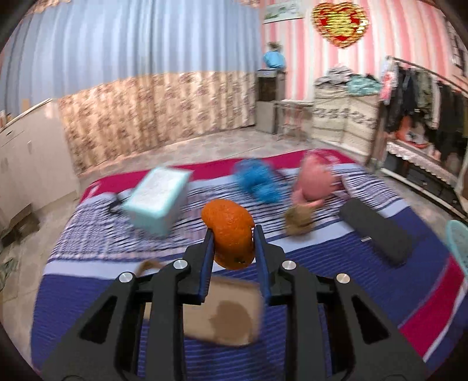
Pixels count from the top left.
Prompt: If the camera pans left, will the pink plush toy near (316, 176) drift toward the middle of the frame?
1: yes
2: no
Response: 2

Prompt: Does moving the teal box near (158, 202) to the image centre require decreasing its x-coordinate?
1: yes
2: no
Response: 2

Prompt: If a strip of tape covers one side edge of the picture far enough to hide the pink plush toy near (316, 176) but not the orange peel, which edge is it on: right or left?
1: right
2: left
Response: 1

